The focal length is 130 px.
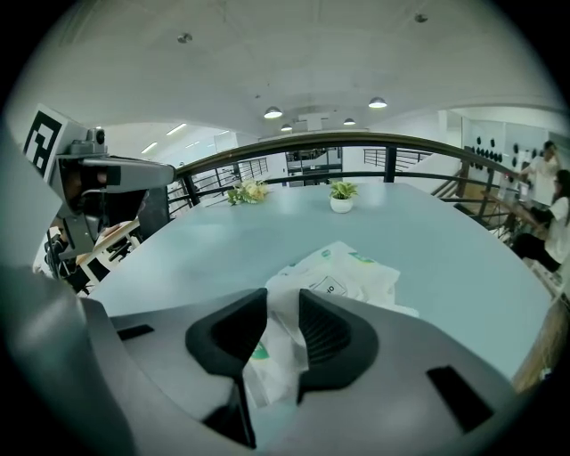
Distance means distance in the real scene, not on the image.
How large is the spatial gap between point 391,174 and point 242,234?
2.924ft

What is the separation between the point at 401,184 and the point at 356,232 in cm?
59.0

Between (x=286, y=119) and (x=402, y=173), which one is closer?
(x=402, y=173)

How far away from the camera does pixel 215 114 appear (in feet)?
9.575

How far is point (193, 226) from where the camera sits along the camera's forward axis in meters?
0.417

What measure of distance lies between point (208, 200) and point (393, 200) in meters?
0.874

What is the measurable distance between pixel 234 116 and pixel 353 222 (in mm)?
5333

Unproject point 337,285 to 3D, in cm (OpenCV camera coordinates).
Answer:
(5.7, 6.8, 13.7)

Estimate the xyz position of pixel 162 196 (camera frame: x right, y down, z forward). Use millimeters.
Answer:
(-880, -204, 745)

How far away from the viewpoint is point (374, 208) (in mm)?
360

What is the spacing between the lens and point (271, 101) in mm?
3856

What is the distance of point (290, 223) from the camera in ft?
1.143

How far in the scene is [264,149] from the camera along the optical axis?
694mm

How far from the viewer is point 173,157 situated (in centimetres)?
446.5

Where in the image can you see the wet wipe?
(277,356)

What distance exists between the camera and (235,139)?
180.10 inches

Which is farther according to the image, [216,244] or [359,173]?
[359,173]

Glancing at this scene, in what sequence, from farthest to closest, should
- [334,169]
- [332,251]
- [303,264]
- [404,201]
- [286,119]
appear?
[334,169] > [286,119] > [404,201] > [332,251] > [303,264]
